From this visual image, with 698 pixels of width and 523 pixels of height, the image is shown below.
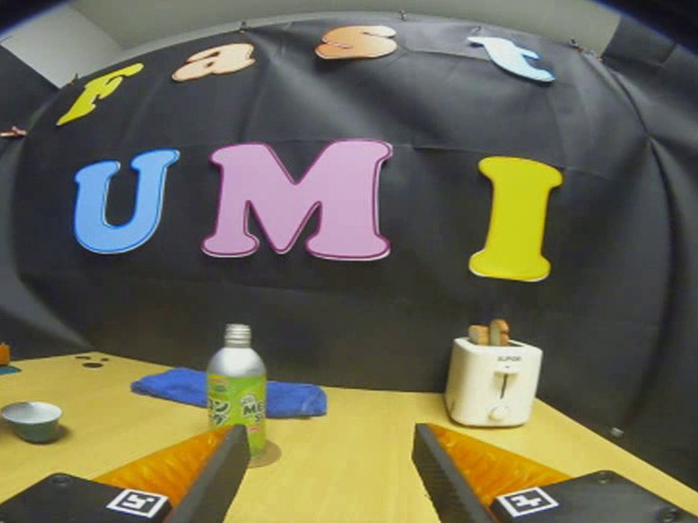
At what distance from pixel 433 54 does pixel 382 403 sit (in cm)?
80.2

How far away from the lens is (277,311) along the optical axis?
1.996 feet

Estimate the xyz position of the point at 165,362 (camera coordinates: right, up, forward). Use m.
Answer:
(-0.395, -0.238, 0.630)

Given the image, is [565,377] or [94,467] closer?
[94,467]

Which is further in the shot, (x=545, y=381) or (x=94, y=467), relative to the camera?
(x=545, y=381)

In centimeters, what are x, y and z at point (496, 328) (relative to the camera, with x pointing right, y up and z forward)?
(25.2, -12.1, 53.2)

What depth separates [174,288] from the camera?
0.625 metres

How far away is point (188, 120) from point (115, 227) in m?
0.312

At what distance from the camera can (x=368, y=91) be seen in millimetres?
611

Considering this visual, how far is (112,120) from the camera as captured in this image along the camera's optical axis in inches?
23.99

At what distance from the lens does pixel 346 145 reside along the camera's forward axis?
60.5 cm

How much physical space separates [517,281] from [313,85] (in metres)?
0.588

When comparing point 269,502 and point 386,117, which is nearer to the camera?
point 269,502

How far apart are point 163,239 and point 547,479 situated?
722 mm

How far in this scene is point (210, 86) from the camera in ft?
2.129

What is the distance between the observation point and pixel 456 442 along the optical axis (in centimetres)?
11.5

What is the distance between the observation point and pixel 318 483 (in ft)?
0.850

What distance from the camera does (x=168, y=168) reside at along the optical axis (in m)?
0.641

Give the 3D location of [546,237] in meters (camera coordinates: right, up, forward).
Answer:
(0.368, 0.063, 0.565)

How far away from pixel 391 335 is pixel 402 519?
39.9 centimetres

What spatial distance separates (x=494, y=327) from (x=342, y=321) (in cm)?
26.8
